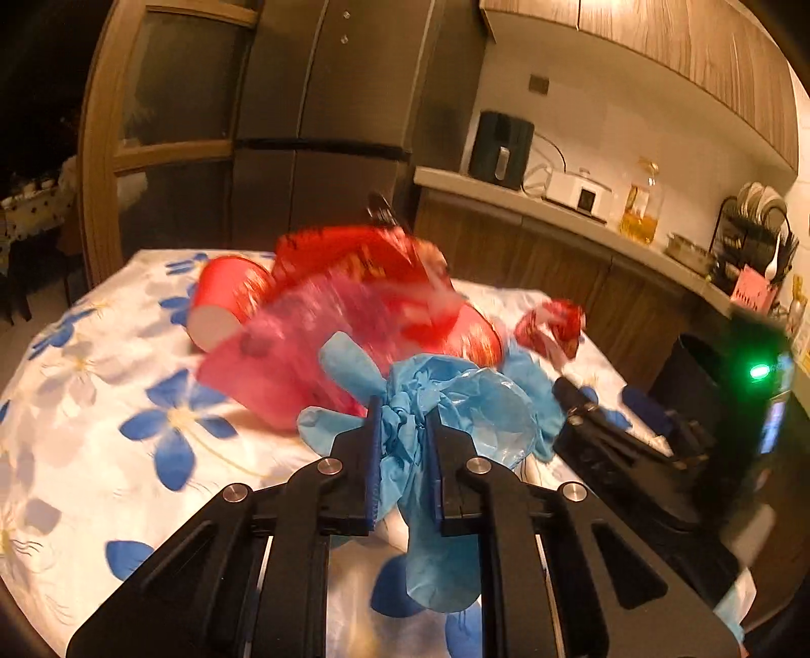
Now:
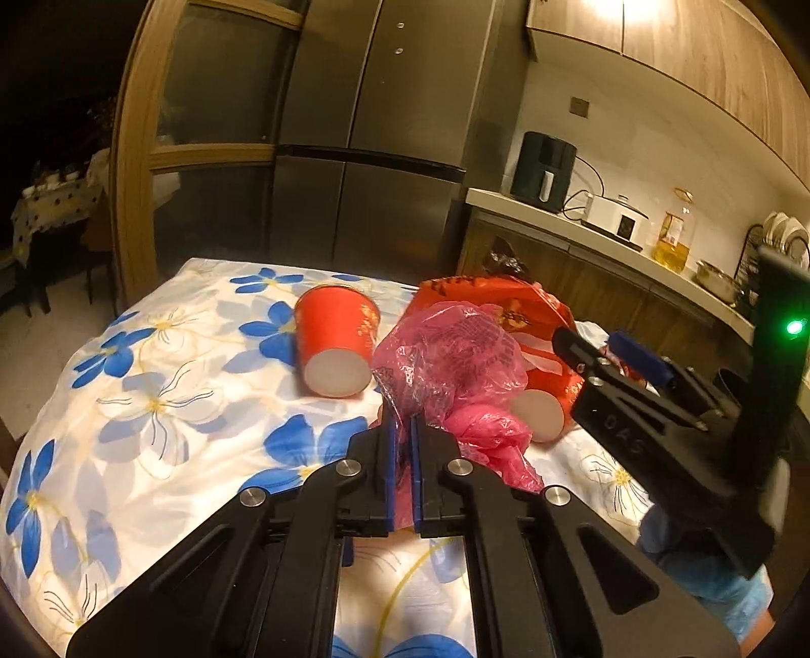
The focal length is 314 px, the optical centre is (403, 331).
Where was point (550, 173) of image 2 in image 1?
[505, 151]
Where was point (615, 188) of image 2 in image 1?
[577, 162]
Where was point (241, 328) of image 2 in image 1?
[161, 302]
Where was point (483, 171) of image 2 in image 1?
[438, 153]
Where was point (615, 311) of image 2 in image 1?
[574, 283]
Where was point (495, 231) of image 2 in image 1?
[444, 208]
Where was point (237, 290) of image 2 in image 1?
[168, 272]
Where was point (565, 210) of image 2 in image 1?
[524, 187]
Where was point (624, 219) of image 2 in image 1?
[583, 192]
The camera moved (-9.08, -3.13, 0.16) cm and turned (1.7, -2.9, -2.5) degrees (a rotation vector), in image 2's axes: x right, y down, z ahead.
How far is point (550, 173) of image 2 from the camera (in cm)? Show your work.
Match in image 1: (505, 151)
Lens distortion: too large to triangulate
Estimated depth ≈ 95.1 cm
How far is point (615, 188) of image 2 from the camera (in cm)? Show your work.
Match in image 1: (577, 162)
Lens distortion: too large to triangulate
Estimated depth ≈ 104.7 cm
